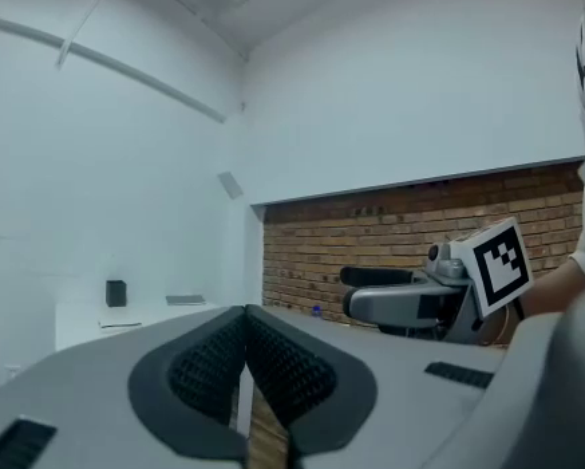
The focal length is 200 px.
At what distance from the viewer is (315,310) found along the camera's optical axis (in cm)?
139.5

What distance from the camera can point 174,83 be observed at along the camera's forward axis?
1034 mm

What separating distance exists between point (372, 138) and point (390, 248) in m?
0.675

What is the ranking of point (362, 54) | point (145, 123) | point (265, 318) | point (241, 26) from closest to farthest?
point (265, 318)
point (145, 123)
point (362, 54)
point (241, 26)

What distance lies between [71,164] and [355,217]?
1.707m

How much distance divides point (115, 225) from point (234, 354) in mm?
1188

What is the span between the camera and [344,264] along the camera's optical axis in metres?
1.374

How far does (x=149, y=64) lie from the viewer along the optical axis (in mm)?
844

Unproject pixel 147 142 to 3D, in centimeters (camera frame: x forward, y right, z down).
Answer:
(97.1, -88.9, -57.0)

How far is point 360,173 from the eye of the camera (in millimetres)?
1201

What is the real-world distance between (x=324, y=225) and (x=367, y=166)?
19.37 inches

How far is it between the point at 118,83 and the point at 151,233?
100.5 cm

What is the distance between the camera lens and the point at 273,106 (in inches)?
58.87

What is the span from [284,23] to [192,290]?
2.658m

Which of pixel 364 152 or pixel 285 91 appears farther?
pixel 285 91

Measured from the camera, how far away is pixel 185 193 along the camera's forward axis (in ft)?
4.045

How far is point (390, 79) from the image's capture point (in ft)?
3.618

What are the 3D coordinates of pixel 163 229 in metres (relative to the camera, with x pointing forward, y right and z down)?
(1.102, -0.798, -0.014)

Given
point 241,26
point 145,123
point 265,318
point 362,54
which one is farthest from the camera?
point 241,26

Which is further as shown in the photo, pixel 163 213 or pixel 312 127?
pixel 312 127

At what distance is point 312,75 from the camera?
4.435ft

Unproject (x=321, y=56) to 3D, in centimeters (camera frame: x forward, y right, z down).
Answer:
(131.7, 31.5, -142.2)

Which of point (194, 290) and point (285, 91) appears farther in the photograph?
point (285, 91)
